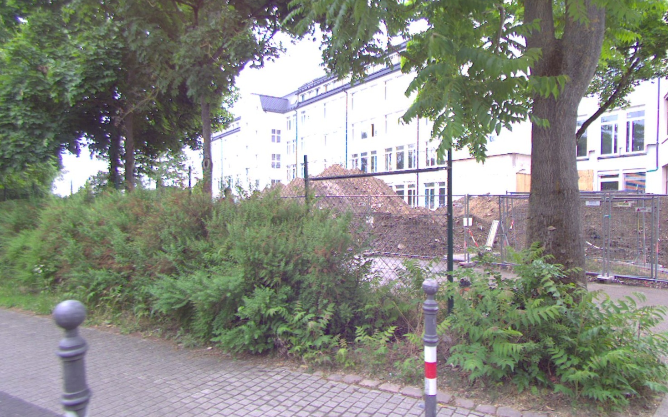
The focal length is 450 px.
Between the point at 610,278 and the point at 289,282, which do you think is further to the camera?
the point at 610,278

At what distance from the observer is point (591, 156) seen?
3326 cm

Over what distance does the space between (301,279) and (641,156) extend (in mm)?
33761

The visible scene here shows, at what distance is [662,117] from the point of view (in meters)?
28.6

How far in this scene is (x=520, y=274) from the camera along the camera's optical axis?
4.11m

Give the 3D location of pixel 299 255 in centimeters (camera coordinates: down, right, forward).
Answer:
(49, -36, 478)

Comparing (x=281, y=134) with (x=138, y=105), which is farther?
(x=281, y=134)

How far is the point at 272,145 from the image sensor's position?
72877 mm

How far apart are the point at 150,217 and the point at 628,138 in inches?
1656

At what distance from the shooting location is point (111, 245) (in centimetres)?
563

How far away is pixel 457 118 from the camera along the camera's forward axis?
374 centimetres

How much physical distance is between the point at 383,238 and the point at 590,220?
22.7ft

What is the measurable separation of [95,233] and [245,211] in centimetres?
238

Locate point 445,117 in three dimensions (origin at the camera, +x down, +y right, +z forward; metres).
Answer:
(-0.61, 0.78, 3.15)

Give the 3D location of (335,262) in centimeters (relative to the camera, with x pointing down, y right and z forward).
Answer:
(58, 2, 504)

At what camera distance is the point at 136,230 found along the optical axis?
18.8ft

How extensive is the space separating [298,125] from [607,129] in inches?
1779

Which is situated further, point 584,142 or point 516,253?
point 584,142

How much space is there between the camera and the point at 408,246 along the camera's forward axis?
1546 centimetres

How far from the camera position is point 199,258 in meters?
5.46

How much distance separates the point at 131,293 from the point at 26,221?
4601 millimetres

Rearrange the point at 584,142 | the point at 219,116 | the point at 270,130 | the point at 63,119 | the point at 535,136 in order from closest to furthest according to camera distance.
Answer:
1. the point at 535,136
2. the point at 63,119
3. the point at 219,116
4. the point at 584,142
5. the point at 270,130

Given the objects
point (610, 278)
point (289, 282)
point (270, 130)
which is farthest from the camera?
point (270, 130)
